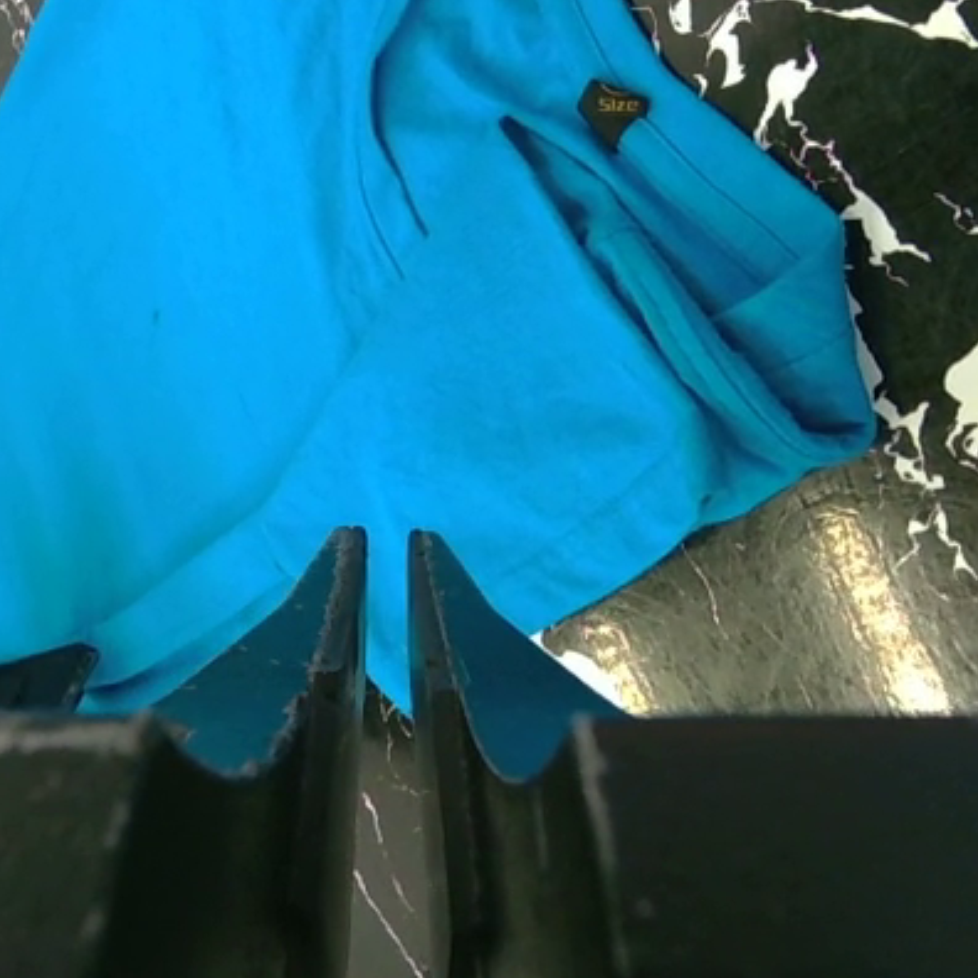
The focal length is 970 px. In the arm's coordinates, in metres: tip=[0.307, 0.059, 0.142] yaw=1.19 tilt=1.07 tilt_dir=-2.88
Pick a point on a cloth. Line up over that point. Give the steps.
Cloth: at (290, 263)
Going straight down, the gripper lands at: (729, 480)
Error right in the picture ≈ -0.181 m
Error up in the picture ≈ 0.061 m
Picture right, in the arm's axes = (cos(yaw), sin(yaw)) = (cos(1.19), sin(1.19)) = (0.372, 0.928)
Picture up, in the arm's axes = (-sin(yaw), cos(yaw)) = (-0.928, 0.372)
Move = error right · picture right + error up · picture up = -0.181 · (0.372, 0.928) + 0.061 · (-0.928, 0.372) = (-0.124, -0.145) m
New position = tip + move = (0.307, 0.059) + (-0.124, -0.145) = (0.183, -0.086) m
Distance to move = √((-0.124)² + (-0.145)²) = 0.191 m
Lined up before the move (within 0.02 m)? 0.191 ≥ 0.02, so no
